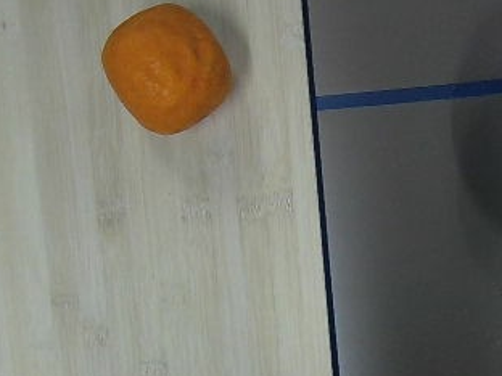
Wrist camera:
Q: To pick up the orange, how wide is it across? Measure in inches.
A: 2.7 inches
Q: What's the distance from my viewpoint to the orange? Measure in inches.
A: 16.9 inches
